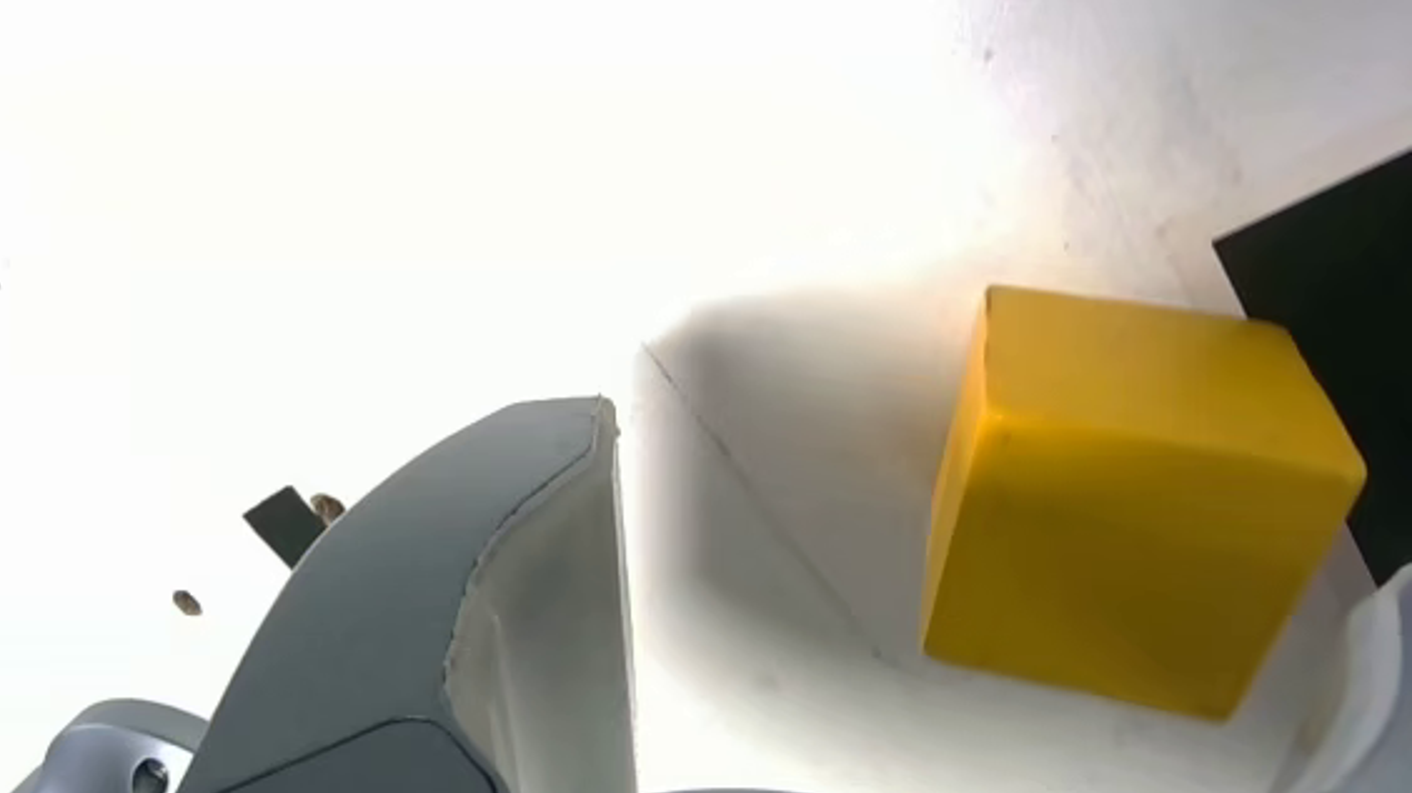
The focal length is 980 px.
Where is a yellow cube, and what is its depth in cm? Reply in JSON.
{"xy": [1130, 504], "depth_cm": 11.3}
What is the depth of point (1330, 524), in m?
0.106
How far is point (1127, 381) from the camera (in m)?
0.119
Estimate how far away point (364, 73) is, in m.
0.159
